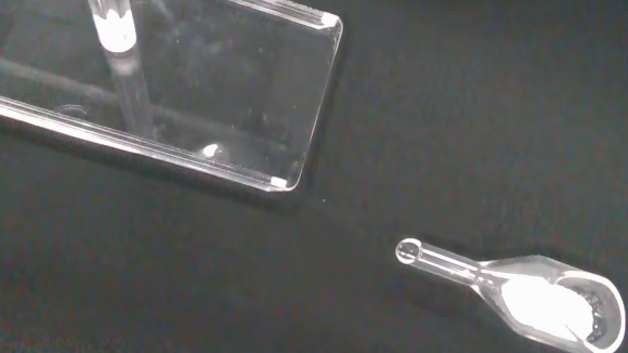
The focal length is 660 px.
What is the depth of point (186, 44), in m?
0.31
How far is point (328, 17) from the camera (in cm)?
33.5
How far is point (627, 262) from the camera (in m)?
0.32
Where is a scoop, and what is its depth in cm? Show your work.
Position in the image: (531, 300)
Edges: (395, 248), (625, 328)
Span in pixels = sqrt((625 - 395)^2 + (328 - 248)^2) = 244 px
Actual span: about 10.9 cm
Depth = focal length * actual span / span in pixels = 660 * 10.9 / 244 = 29.5 cm
